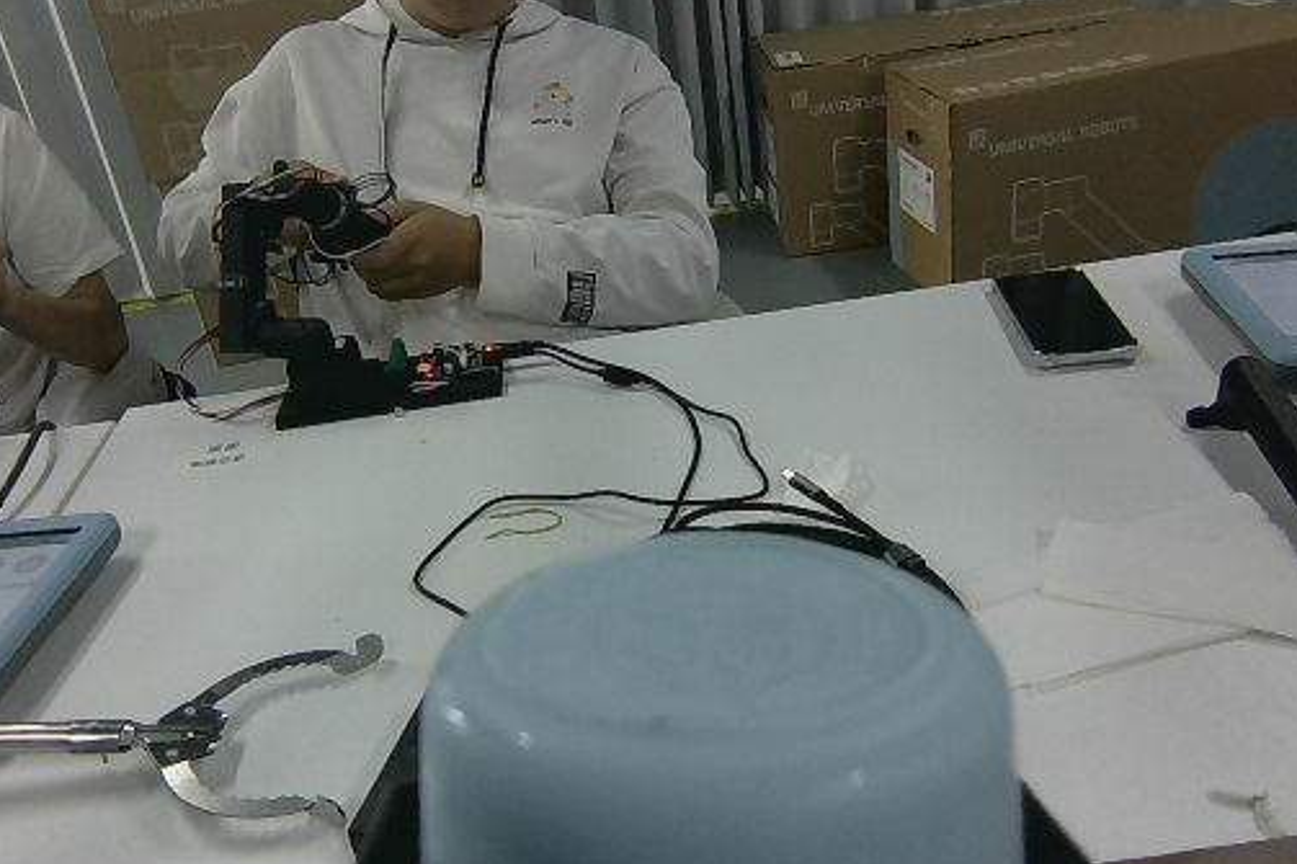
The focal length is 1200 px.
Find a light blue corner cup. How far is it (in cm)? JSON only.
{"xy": [723, 782], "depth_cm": 9.3}
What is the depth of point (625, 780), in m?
0.094
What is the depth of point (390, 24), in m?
1.344
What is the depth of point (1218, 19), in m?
2.700
